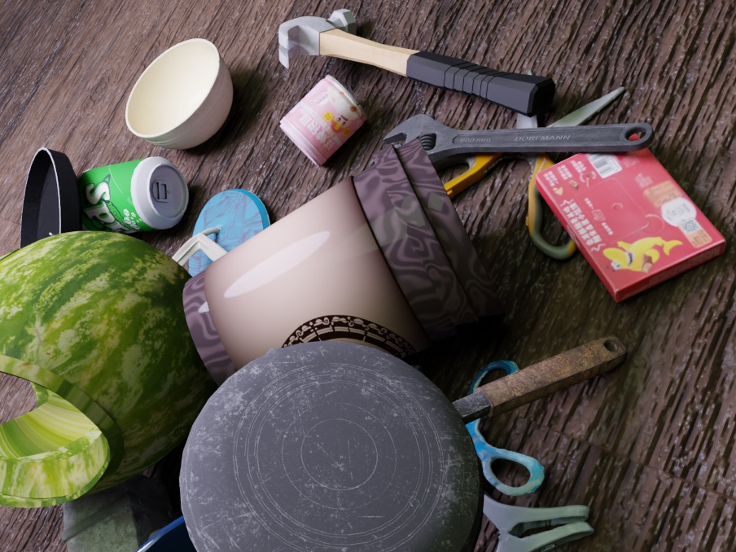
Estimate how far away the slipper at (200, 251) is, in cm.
80.6
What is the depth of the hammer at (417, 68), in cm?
77.7
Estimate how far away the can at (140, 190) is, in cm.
93.5
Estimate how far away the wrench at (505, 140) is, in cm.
68.6
